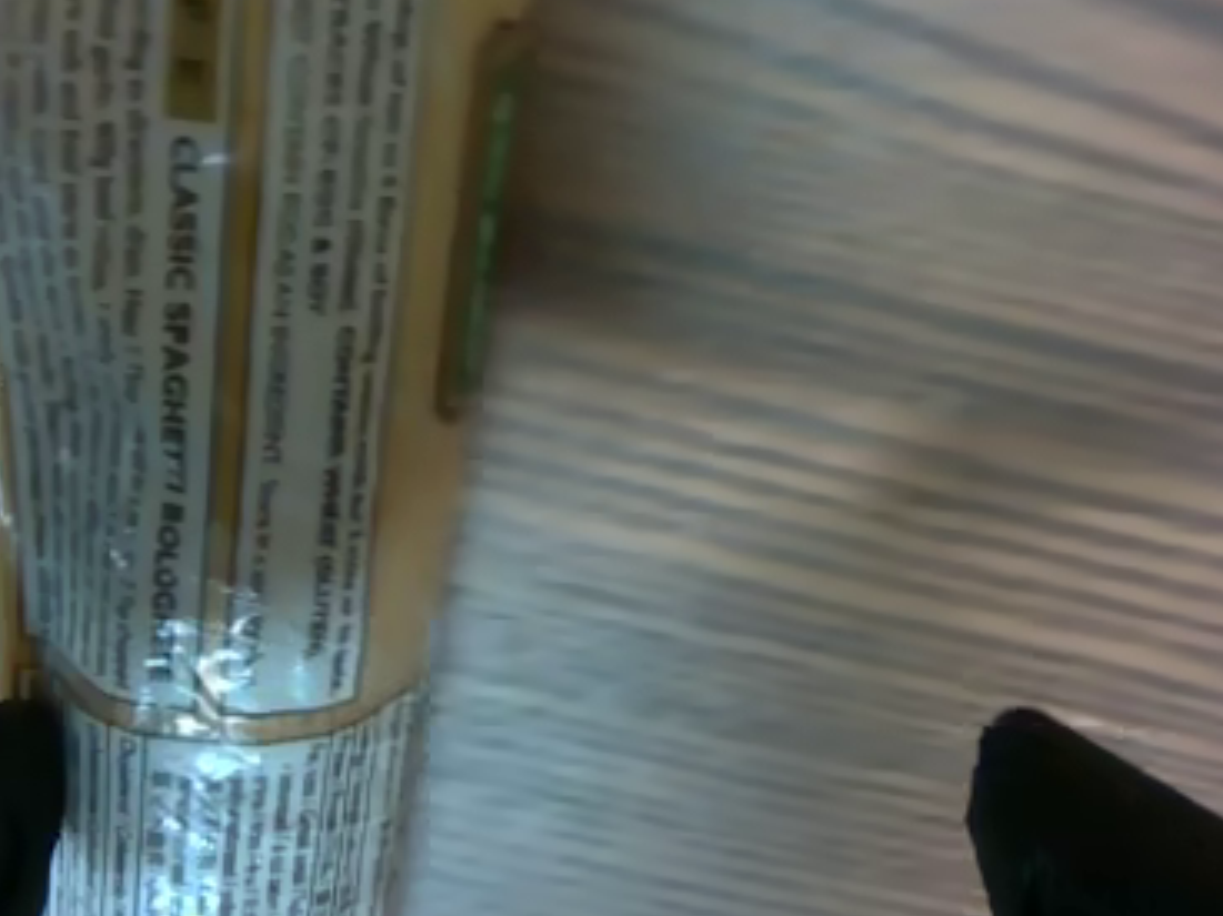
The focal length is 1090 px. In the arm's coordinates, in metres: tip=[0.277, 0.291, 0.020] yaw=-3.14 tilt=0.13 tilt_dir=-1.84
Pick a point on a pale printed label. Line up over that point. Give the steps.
Pale printed label: at (228, 837)
Where the gripper would land: (518, 600)
Error right in the image ~ -0.027 m
Error up in the image ~ -0.007 m
Image right, in the arm's axes = (cos(yaw), sin(yaw)) = (cos(-3.14), sin(-3.14)) = (-1.000, -0.002)
Image up, in the arm's axes = (-sin(yaw), cos(yaw)) = (0.002, -1.000)
Move = error right * image right + error up * image up = -0.027 * (-1.000, -0.002) + (-0.007) * (0.002, -1.000) = (0.027, 0.007) m
Target = tip + move = (0.277, 0.291) + (0.027, 0.007) = (0.304, 0.298) m
Distance to move = sqrt(0.027**2 + 0.007**2) = 0.028 m
Lined up before the move (within 0.02 m)? 0.028 >= 0.02, so no
